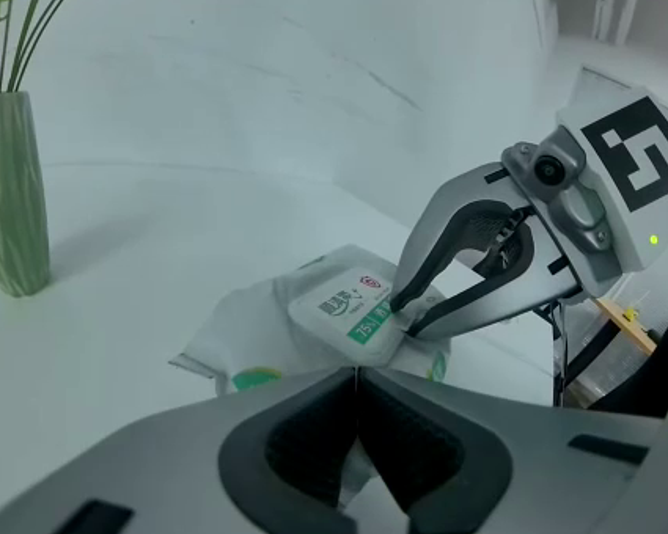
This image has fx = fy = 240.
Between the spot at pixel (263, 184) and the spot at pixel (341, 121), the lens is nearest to the spot at pixel (263, 184).
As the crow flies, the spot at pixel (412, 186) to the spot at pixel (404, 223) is 8.2 inches.
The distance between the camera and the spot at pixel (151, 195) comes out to 11.3 inches.
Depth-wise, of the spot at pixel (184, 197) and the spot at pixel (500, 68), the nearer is the spot at pixel (184, 197).
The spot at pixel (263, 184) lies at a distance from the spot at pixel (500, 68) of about 58.2 inches.
